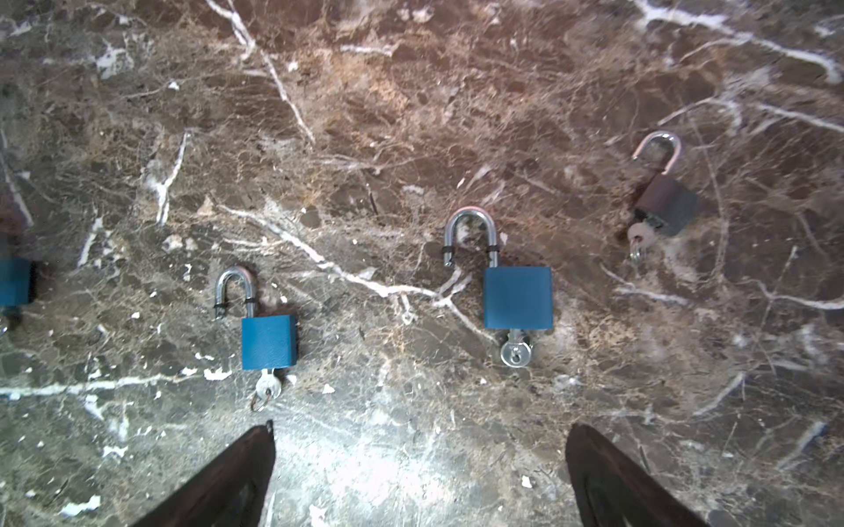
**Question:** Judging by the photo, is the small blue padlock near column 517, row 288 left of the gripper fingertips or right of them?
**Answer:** right

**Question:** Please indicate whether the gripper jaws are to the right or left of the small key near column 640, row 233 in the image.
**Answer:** left

